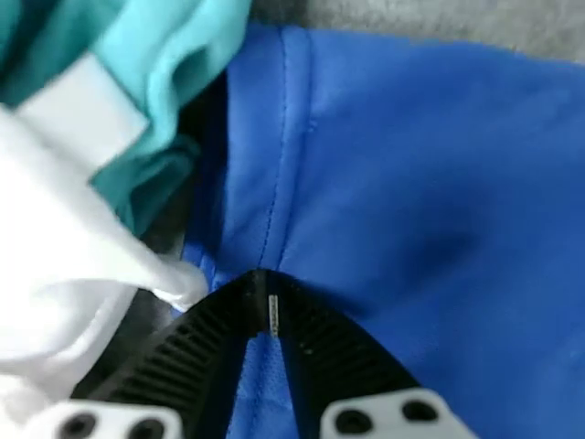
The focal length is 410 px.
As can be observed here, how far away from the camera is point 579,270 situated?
4.92 inches

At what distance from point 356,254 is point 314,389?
0.054 m

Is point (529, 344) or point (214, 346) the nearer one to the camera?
point (214, 346)

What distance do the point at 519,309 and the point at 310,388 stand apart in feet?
0.266

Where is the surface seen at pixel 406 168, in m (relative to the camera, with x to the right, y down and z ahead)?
(0.037, -0.014, 0.126)

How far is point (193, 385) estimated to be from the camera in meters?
0.084

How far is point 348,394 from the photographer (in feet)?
0.265

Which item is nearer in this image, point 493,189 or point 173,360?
point 173,360

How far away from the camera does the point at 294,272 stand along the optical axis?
0.131m

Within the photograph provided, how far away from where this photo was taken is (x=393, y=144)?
125 mm

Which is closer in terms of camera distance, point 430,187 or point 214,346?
point 214,346

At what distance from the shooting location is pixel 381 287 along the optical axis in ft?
0.429

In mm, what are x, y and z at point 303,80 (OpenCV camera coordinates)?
(6, -39, 120)

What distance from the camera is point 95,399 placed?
0.264ft

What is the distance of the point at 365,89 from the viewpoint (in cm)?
11.9

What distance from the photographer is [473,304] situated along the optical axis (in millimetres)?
129

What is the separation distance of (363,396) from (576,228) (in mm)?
89

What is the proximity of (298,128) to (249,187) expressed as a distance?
23mm

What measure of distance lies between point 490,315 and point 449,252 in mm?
23

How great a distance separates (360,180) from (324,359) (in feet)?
0.190

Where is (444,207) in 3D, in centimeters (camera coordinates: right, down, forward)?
(4.9, -0.2, 12.7)
